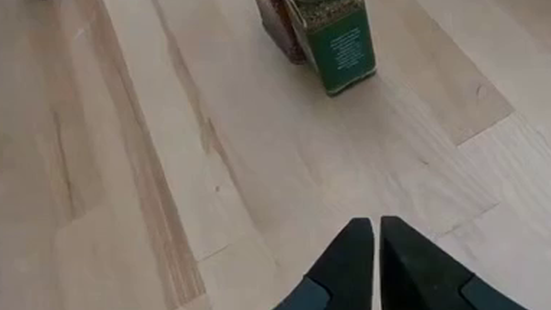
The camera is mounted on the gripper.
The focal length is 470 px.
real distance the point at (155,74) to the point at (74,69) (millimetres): 84
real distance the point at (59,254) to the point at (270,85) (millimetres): 195
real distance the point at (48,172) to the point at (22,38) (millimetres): 170
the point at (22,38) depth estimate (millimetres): 482
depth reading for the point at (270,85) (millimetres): 365
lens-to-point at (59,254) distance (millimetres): 350
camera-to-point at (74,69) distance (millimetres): 438
